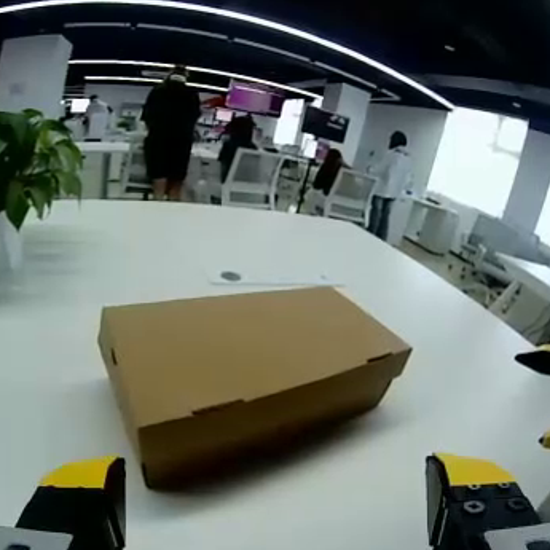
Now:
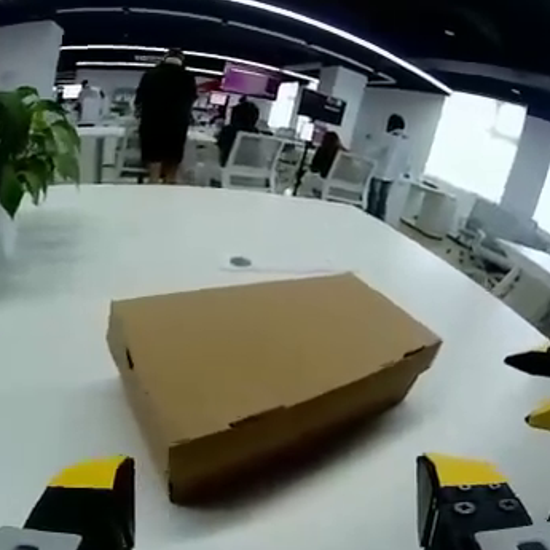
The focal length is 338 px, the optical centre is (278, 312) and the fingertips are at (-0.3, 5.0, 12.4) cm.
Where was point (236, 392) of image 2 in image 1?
[203, 387]
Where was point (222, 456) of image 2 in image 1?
[192, 443]
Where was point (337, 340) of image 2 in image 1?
[305, 345]
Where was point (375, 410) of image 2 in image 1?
[349, 412]
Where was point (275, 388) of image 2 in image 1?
[239, 384]
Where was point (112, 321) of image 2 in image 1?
[103, 325]
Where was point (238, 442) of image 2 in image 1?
[204, 430]
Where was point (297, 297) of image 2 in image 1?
[271, 306]
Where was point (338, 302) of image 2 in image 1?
[314, 311]
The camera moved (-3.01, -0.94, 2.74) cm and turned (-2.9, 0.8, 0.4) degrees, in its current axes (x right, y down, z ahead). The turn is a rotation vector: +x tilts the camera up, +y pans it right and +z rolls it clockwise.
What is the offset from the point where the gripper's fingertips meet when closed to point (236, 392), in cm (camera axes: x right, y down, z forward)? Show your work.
Match in image 1: (203, 387)
Lens distortion: small
Without the rotation = (203, 387) rotated by (2.9, -0.8, -0.4) degrees = (199, 370)
Parallax in x = 199 - 236 = -37 px
Pixels from centre = 199 - 278 = -79 px
Depth = (focal length × move right - pixels from centre × move ahead) / parallax = (338 × (-3.01) - (-79) × 2.74) / (-37) = (-1017.38 - (-216.46)) / (-37) = -800.92 / (-37) = 21.6 cm
Right of the camera ≈ -2.7 cm
Down from the camera ≈ 5.3 cm
From the fingertips = (right, down, depth) - fingertips = (-2.7, 5.3, 21.6) - (-0.3, 5.0, 12.4) = (-2.4, 0.3, 9.2) cm
Would closing now pinch that exact spot? no
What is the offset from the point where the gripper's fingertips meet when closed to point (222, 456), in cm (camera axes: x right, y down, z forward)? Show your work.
Match in image 1: (192, 443)
Lens distortion: too large to triangulate
Depth by eye ≈ 20.8 cm
Right of the camera ≈ -3.7 cm
Down from the camera ≈ 9.6 cm
From the fingertips = (right, down, depth) - fingertips = (-3.7, 9.6, 20.8) - (-0.3, 5.0, 12.4) = (-3.4, 4.6, 8.4) cm
Would closing now pinch that exact spot? no
